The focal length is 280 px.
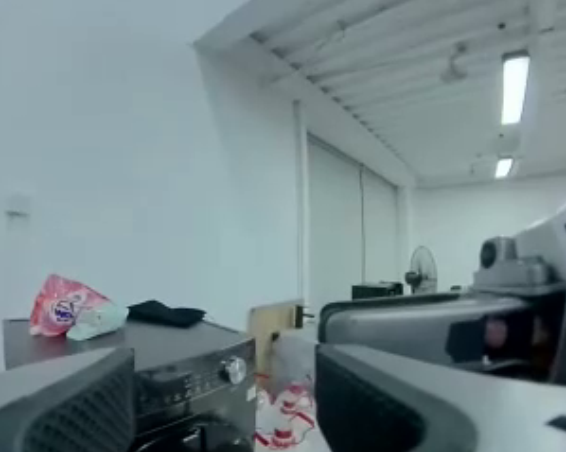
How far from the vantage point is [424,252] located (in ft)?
12.409

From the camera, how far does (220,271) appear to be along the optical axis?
5.712 ft

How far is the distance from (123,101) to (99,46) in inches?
12.85

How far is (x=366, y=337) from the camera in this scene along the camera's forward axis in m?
0.126

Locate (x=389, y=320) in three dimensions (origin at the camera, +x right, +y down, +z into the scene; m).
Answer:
(0.047, 0.042, 0.124)

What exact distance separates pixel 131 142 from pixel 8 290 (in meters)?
0.893

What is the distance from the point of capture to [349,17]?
1735 millimetres

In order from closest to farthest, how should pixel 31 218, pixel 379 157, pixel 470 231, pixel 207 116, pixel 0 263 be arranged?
1. pixel 0 263
2. pixel 31 218
3. pixel 207 116
4. pixel 379 157
5. pixel 470 231

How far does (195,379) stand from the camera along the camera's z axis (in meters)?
0.593

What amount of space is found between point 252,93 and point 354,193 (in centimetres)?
225.0

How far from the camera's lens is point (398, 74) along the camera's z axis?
2.404 m

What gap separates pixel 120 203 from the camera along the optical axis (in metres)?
1.213

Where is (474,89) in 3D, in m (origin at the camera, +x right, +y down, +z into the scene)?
(1.976, -1.314, 2.524)

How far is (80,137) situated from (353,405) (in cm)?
141.7

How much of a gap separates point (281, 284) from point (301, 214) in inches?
24.81

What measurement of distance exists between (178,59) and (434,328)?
6.144 feet

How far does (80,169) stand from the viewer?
105.2cm

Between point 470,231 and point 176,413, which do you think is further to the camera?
point 470,231

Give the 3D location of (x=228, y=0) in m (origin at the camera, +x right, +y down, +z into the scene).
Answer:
(-0.278, -1.347, 1.391)

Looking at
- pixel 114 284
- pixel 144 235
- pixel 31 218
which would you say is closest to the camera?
pixel 31 218

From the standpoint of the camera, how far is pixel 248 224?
77.89 inches

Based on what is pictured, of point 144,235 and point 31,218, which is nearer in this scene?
point 31,218

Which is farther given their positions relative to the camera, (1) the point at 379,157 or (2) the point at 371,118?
(1) the point at 379,157
